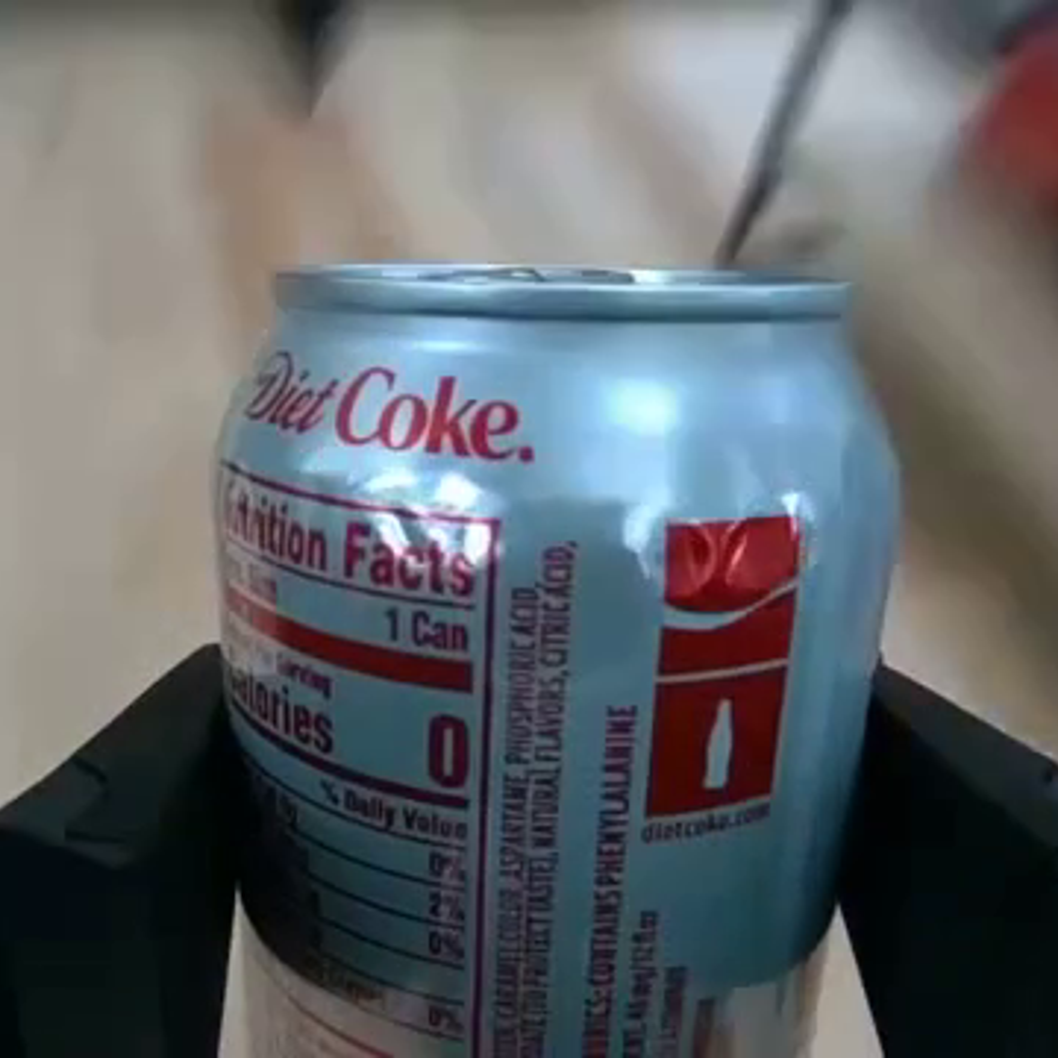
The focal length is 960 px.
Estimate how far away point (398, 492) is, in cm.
6.6
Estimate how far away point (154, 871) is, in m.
0.06
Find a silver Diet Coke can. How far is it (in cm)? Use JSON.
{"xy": [545, 648], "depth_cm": 6.5}
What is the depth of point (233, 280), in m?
0.34
